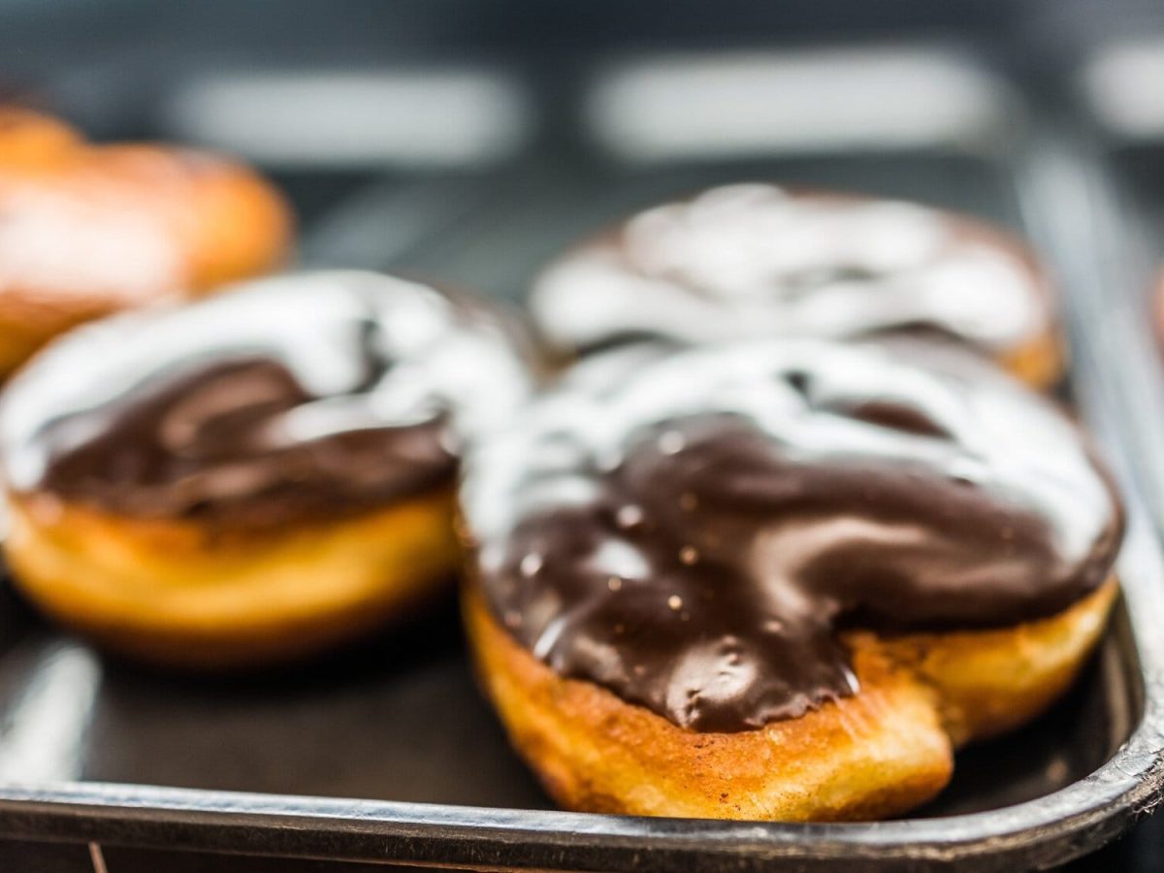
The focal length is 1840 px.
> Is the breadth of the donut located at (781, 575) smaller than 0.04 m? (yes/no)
no
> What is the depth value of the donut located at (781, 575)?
251 mm
